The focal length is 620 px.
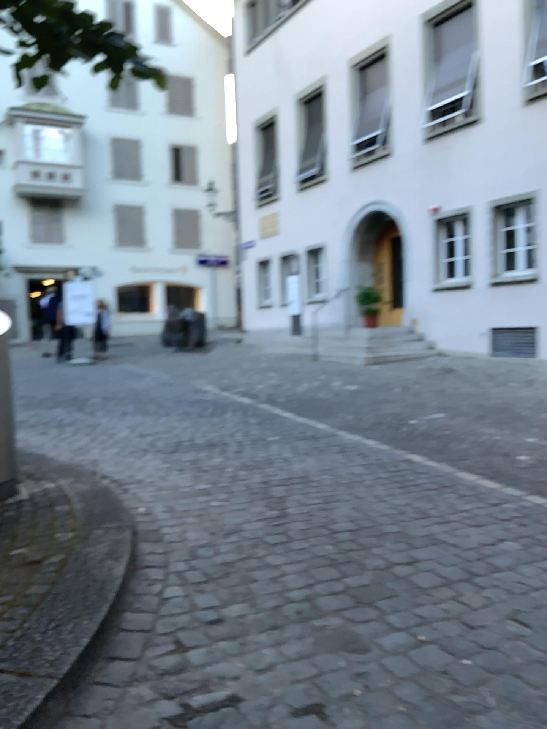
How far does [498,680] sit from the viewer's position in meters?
2.16

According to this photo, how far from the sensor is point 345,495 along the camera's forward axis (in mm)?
4277

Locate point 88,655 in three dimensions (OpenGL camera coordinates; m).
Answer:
(-0.63, -1.03, -2.13)

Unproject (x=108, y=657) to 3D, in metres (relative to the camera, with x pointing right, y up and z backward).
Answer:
(-0.57, -1.05, -2.15)

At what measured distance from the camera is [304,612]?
2.59 meters

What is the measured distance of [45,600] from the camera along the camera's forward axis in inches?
93.6

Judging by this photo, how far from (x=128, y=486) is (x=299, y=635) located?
2014 mm

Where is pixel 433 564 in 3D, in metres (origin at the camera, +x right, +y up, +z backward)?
(0.82, -1.05, -3.15)

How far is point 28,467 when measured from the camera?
425cm

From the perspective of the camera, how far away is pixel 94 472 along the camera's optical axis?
4.28m

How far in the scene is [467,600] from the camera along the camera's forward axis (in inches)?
108

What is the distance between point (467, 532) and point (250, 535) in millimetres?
1281

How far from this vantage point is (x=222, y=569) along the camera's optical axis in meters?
2.96

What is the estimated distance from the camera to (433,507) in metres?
4.09

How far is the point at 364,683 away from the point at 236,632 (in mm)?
545
